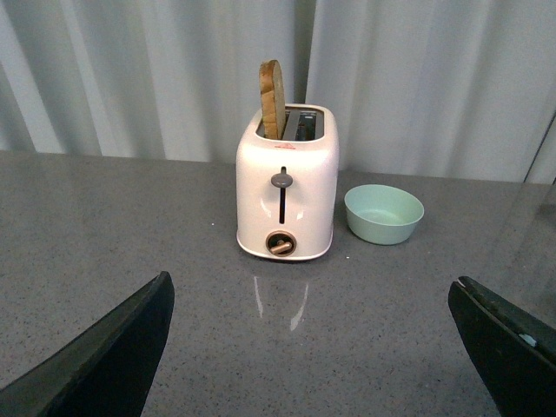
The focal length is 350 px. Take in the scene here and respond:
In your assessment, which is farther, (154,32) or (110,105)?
(110,105)

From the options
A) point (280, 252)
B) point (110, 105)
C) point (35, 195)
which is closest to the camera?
point (280, 252)

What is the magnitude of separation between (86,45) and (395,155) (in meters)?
0.629

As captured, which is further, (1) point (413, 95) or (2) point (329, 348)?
(1) point (413, 95)

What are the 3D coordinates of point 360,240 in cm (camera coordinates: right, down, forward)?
(12.7, 4.1, 53.1)

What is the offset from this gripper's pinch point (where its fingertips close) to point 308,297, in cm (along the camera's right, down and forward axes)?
(2.9, 8.2, 32.6)

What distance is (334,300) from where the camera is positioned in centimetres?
42.4

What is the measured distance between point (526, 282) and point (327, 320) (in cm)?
28.4

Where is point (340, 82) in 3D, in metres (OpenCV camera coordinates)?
(0.119, -0.245, 0.648)

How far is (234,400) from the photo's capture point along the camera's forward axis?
1.032 feet

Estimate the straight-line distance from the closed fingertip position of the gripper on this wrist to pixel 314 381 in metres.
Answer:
0.271

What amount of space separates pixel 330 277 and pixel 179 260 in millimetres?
208

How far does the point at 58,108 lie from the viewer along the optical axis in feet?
2.417

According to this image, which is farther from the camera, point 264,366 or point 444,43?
point 444,43

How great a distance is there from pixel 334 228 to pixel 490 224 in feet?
0.878

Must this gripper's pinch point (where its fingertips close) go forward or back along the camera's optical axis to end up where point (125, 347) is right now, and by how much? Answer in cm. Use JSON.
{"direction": "back", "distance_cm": 2.7}

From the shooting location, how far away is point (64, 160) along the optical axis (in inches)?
30.33

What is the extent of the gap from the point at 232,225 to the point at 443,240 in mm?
332

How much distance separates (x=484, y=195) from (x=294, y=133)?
0.441 m

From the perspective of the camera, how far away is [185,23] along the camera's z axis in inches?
24.13

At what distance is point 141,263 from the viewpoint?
47.3 centimetres

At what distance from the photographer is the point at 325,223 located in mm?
442

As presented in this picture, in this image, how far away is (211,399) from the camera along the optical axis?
315 millimetres

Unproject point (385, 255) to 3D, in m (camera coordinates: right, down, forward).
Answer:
(0.155, 0.061, 0.500)

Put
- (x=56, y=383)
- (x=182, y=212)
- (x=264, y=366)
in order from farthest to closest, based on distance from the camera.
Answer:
(x=182, y=212) → (x=264, y=366) → (x=56, y=383)

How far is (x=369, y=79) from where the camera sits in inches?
25.14

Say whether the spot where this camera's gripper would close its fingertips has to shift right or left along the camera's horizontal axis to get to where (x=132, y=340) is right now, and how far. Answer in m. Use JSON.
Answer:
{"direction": "left", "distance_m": 0.042}
